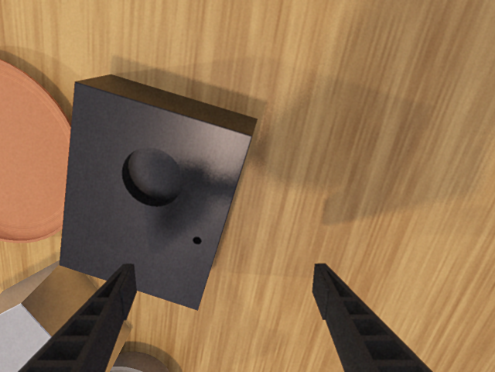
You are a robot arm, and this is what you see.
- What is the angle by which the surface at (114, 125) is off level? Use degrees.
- 0 deg
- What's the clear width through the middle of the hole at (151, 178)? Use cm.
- 3.3 cm
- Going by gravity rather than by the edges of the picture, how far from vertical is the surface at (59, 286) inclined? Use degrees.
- 0 deg
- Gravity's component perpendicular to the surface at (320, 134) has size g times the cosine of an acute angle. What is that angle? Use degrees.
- 0 deg
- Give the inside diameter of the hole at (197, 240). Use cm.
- 0.5 cm
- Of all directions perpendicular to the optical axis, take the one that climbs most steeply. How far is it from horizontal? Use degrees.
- 23 deg
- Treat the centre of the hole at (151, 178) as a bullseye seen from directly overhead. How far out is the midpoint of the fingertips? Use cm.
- 6.0 cm
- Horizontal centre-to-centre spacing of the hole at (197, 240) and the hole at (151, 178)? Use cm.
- 4.3 cm
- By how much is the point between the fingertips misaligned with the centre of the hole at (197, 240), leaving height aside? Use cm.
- 2.0 cm
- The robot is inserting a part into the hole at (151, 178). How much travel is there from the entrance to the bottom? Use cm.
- 0.8 cm
